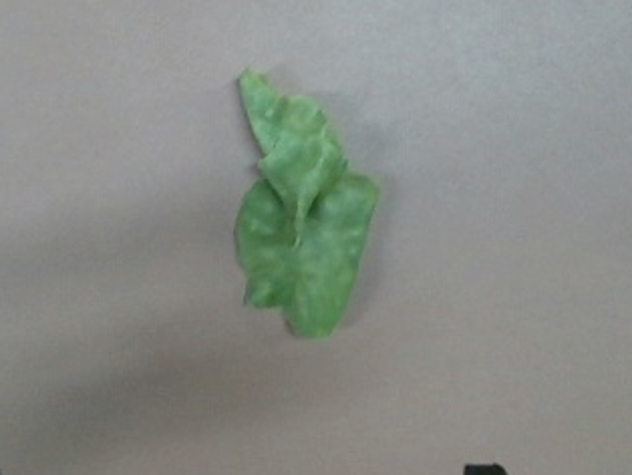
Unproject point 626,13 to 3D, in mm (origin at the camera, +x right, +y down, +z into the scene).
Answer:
(161, -116, 401)

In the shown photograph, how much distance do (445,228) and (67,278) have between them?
0.21 m

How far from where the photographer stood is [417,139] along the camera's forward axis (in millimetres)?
412

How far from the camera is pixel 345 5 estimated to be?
40.0 centimetres

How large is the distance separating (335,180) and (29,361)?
19.7 centimetres

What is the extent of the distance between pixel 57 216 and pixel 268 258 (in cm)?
11.7

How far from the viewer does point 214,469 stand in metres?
0.44

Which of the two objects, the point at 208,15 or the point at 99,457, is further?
the point at 99,457

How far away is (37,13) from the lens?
0.40 metres

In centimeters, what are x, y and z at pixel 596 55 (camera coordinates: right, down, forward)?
(14.6, -9.5, 40.5)

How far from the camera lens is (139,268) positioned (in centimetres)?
42.3

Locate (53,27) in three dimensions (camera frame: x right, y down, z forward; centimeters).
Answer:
(-13.9, -11.1, 40.0)

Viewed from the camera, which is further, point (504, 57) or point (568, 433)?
point (568, 433)

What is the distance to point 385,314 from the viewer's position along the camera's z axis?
0.43 meters

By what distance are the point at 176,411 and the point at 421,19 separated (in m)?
0.25

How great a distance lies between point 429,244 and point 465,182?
0.04 metres

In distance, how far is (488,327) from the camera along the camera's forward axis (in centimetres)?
42.8

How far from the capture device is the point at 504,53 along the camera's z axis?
404mm

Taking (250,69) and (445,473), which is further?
(445,473)

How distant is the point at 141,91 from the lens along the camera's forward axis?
40.6 centimetres

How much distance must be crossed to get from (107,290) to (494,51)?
0.24 m
